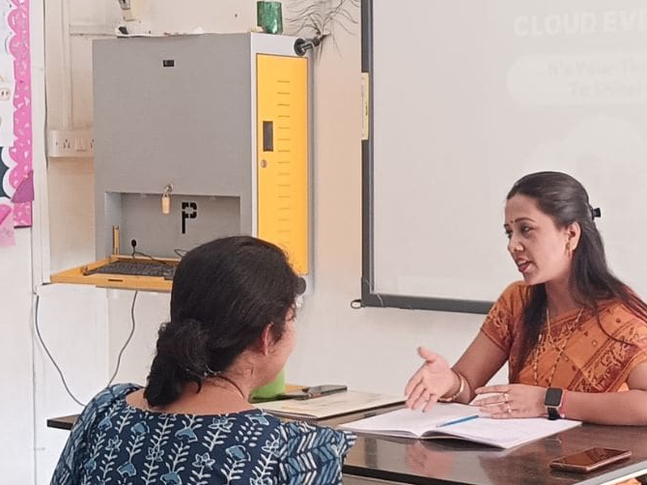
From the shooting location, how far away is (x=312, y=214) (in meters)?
4.52

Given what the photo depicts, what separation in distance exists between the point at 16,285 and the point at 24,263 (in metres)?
0.09

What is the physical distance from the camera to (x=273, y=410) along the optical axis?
2.63 metres

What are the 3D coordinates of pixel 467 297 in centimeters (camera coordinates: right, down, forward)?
(45, 17, 413)

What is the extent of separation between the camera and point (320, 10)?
443cm

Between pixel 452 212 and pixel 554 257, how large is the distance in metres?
1.33

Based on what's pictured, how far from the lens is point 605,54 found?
385 centimetres

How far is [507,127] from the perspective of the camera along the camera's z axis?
13.2ft

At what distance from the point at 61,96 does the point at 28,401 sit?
110 cm

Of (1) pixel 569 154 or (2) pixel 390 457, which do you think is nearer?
(2) pixel 390 457

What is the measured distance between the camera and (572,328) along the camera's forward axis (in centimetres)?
283

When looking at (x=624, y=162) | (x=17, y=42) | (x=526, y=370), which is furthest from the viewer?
(x=17, y=42)

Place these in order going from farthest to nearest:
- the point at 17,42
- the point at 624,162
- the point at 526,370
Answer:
the point at 17,42, the point at 624,162, the point at 526,370

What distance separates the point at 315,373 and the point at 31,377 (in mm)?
1031

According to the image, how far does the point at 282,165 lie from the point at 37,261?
1017 mm

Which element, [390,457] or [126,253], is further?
[126,253]

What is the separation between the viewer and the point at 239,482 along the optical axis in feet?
5.63

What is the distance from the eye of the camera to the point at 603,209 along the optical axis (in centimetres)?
388

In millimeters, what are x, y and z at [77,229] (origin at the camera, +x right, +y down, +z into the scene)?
(-904, -48, 4923)

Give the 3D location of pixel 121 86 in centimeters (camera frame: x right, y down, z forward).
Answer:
(-68, -53, 453)

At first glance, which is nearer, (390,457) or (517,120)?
(390,457)

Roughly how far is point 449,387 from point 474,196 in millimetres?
1387

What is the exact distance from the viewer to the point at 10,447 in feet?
15.4
